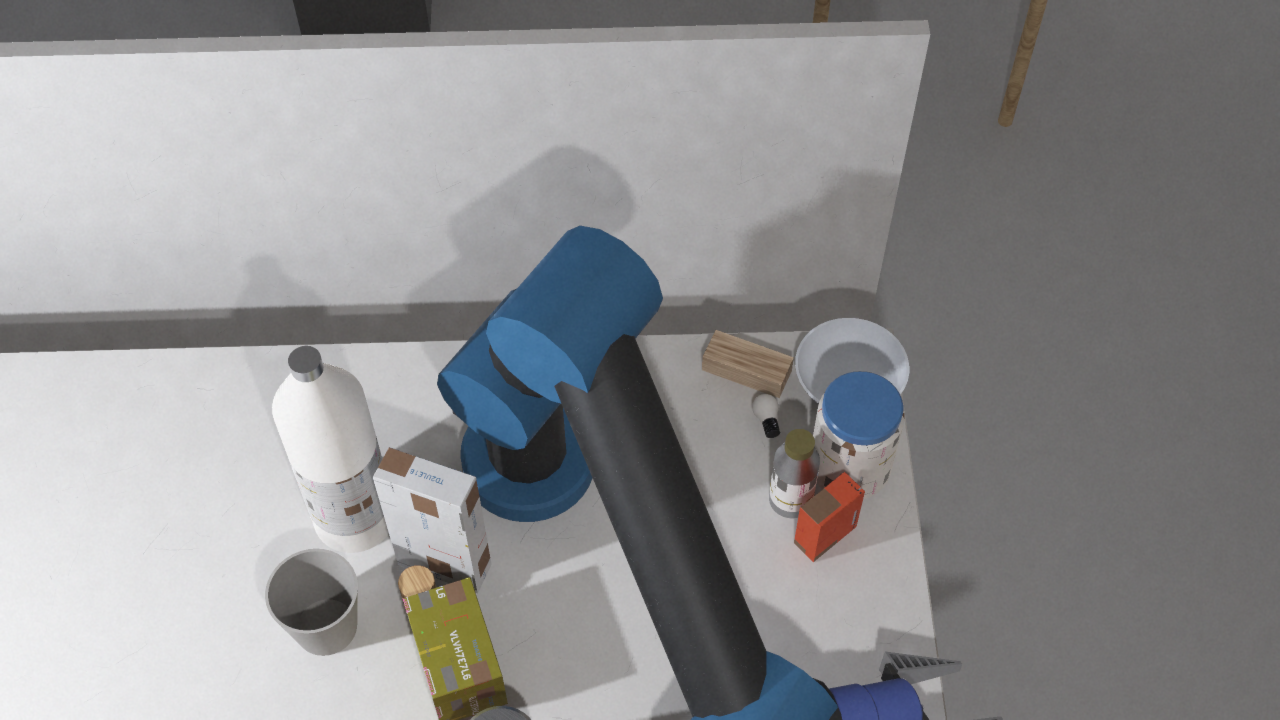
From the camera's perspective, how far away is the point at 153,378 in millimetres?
1851

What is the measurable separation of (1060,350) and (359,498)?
160.4 centimetres

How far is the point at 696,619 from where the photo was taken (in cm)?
142.0

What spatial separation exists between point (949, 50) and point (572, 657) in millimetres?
1955

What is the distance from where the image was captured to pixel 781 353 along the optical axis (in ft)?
6.014

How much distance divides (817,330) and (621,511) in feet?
1.630

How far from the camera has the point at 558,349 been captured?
4.593 ft

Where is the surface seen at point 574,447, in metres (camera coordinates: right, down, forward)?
(-0.070, 0.094, 1.762)

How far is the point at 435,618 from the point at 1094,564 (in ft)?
4.600

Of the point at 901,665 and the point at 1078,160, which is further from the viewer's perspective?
the point at 1078,160

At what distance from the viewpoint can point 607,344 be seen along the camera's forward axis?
56.20 inches

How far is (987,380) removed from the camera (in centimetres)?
284.2

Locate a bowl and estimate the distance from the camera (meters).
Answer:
[849, 354], 1.862 meters

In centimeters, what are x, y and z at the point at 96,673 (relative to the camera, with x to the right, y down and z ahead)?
(-55.0, 31.7, 166.2)

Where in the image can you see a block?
(747, 363)

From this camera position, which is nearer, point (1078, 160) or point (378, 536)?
point (378, 536)

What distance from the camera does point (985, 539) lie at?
2678 mm

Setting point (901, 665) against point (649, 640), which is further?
point (649, 640)

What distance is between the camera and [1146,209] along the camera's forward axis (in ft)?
9.981
